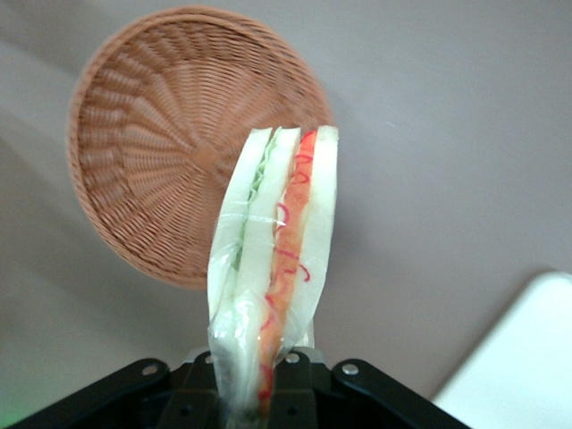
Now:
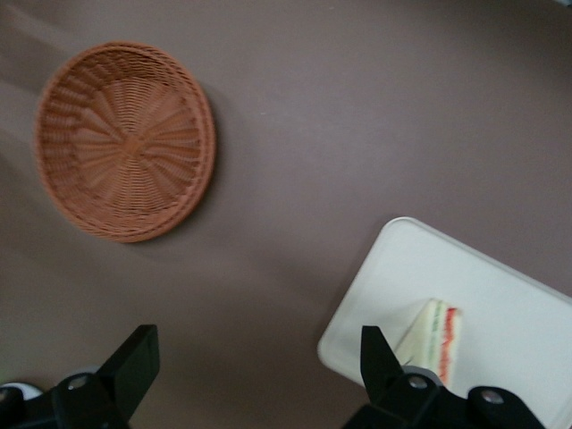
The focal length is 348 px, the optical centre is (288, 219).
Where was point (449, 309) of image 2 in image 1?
out of view
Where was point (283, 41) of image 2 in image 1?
[434, 21]
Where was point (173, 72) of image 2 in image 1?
[279, 61]
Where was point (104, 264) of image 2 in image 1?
[158, 300]
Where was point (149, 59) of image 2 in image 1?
[244, 38]
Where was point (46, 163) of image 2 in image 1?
[85, 173]
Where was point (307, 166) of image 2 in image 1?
[443, 200]
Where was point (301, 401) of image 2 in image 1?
out of view
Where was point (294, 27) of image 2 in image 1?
[453, 0]
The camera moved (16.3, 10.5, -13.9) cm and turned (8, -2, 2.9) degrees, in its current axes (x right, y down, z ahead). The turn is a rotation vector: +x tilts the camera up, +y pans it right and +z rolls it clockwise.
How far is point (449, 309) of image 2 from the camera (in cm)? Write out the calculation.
Match in image 1: out of view, so can't triangulate
Depth by eye ≈ 51.6 cm
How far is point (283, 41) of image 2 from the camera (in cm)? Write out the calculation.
Match in image 1: (434, 21)
Lens distortion: small
With the camera's turn undone = (434, 21) rotated by (-8, 2, -2.9) degrees = (430, 72)
Parallax in x = 430 - 283 = 147 px
Pixels from centre = 430 - 288 = 142 px
Depth = (focal length * move right - pixels from centre * move ahead) / parallax = (348 * 16.3 - 142 * (-13.9)) / 147 = (5672.4 - (-1973.8)) / 147 = 7646.2 / 147 = 52.0 cm
